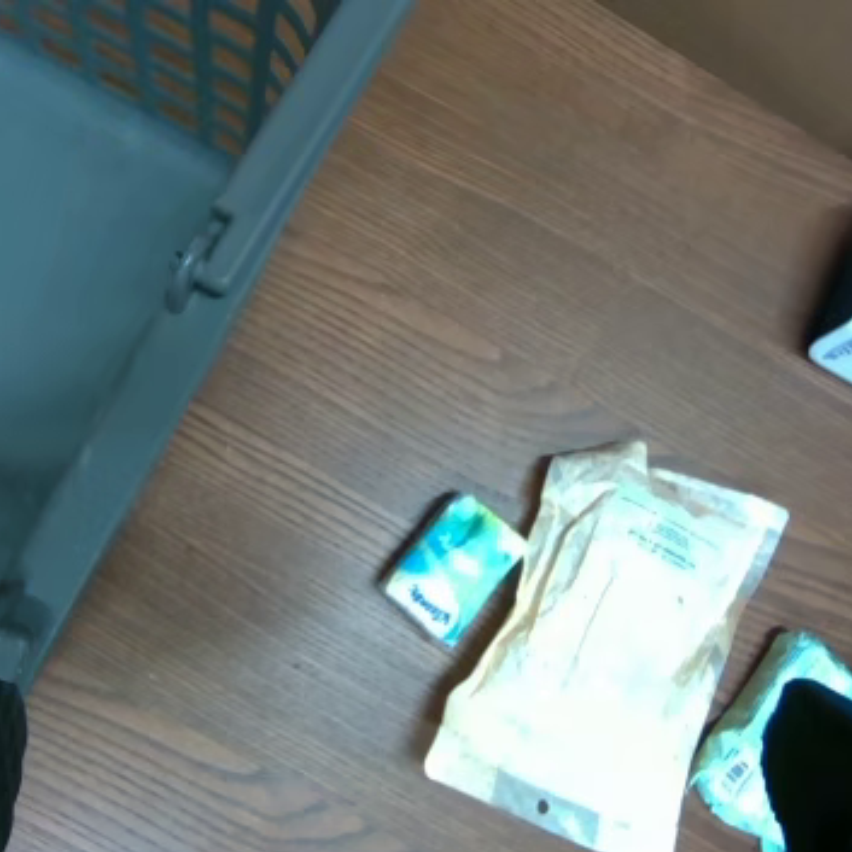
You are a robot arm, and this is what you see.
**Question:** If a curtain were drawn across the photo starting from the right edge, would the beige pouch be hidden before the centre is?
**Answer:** Yes.

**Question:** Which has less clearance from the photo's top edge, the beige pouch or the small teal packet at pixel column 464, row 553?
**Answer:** The small teal packet.

